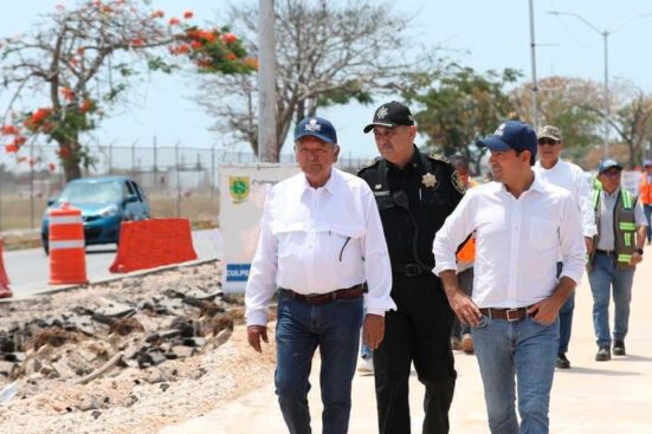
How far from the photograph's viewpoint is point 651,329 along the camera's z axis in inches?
615

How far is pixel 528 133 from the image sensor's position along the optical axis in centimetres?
721

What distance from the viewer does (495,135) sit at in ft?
23.8

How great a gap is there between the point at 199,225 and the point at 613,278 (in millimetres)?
37112

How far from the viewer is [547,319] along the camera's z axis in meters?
7.15

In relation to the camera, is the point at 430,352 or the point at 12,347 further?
the point at 12,347

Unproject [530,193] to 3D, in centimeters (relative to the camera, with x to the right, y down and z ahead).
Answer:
(94, -11, 726)

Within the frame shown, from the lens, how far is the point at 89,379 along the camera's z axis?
12.8 m

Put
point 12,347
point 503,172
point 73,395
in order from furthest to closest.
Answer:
point 12,347 > point 73,395 > point 503,172

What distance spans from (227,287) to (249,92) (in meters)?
36.3

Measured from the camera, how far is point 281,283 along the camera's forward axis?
24.9 ft

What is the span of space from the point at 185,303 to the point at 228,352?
5.97m

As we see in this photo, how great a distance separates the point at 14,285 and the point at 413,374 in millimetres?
12453

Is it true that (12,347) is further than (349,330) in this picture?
Yes

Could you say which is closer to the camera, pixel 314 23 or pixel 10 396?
pixel 10 396

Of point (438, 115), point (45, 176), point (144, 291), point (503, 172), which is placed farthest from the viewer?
point (438, 115)

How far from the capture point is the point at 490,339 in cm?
729

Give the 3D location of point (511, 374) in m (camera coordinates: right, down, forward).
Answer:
(0.87, 0.73, 7.38)

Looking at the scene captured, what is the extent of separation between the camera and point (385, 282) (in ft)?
24.6

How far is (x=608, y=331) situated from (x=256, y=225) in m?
5.34

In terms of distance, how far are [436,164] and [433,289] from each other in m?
0.65

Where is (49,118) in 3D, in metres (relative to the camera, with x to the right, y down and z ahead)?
(-7.57, -2.68, 43.33)

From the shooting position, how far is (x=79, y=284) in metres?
22.9
